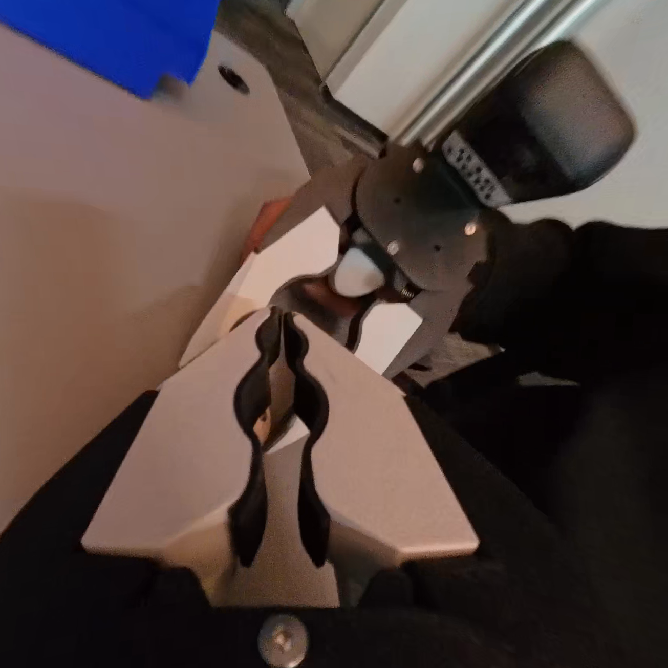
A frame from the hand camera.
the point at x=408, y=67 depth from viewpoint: 288.3 cm
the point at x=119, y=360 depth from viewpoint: 17.1 cm
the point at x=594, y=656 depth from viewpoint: 5.4 cm
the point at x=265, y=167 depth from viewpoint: 35.4 cm
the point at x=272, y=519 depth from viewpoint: 18.3 cm
